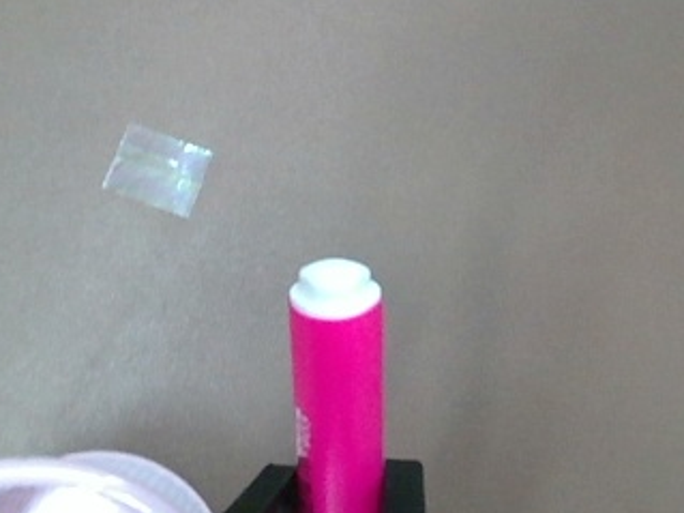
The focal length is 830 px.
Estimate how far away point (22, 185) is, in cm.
26.7
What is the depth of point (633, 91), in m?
0.315
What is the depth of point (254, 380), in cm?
26.4
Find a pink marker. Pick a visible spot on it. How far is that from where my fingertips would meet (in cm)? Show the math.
Where the fingertips would meet: pixel (331, 510), depth ≈ 16.4 cm
Pink marker: pixel (337, 299), depth ≈ 12.9 cm
Forward = object depth - fingertip depth = 12.9 - 16.4 = -3.5 cm
Right of the fingertips ≈ 0.3 cm
Down from the fingertips ≈ -4.6 cm
Distance = √(forward² + right² + down²) = √((-3.5)² + 0.3² + (-4.6)²) = 5.8 cm
